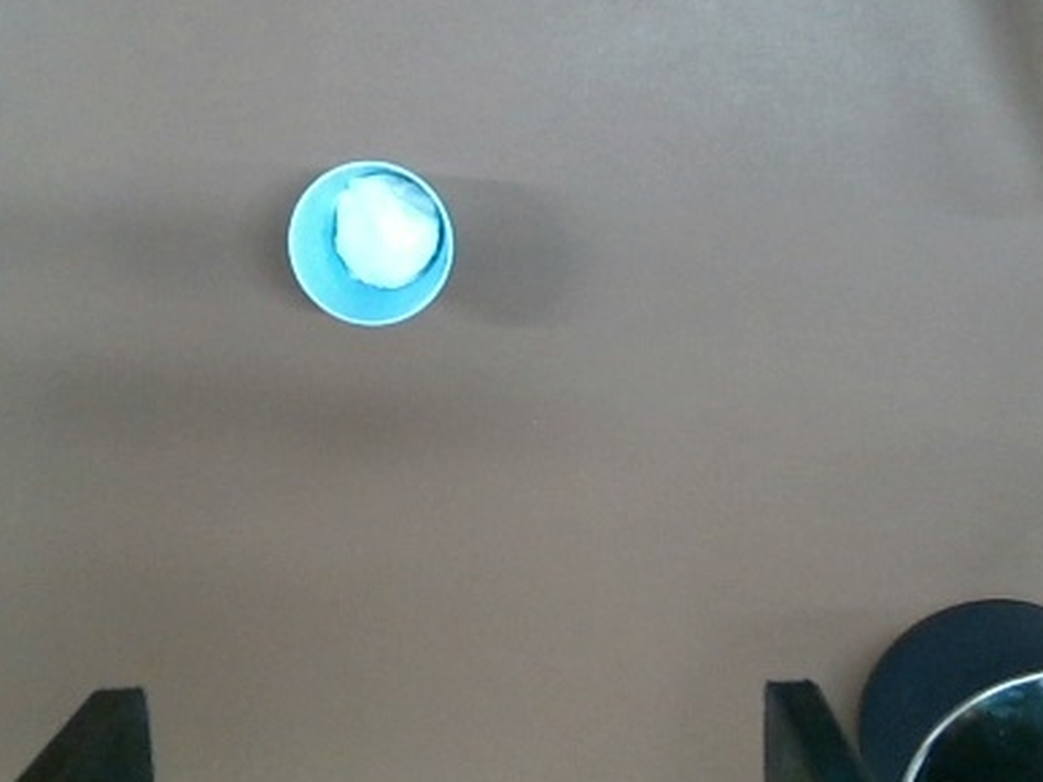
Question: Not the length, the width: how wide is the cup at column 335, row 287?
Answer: 8.3 cm

